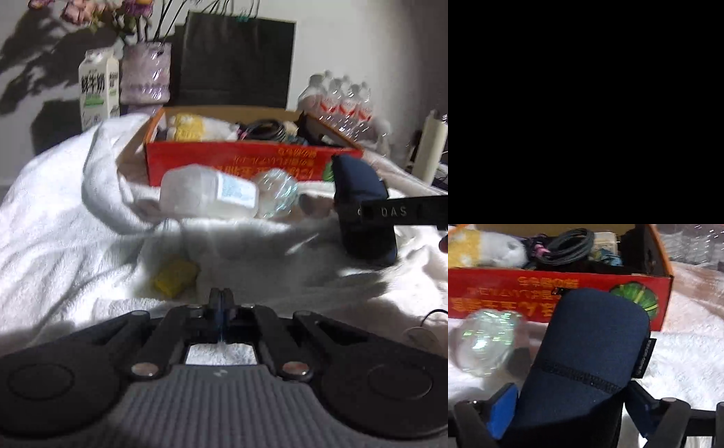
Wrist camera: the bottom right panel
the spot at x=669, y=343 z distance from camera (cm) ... 25.8
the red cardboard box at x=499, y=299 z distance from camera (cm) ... 26.9
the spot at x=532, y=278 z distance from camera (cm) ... 24.7
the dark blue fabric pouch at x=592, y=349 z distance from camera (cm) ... 12.8
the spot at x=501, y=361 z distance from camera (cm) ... 21.6
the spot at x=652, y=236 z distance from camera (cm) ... 34.5
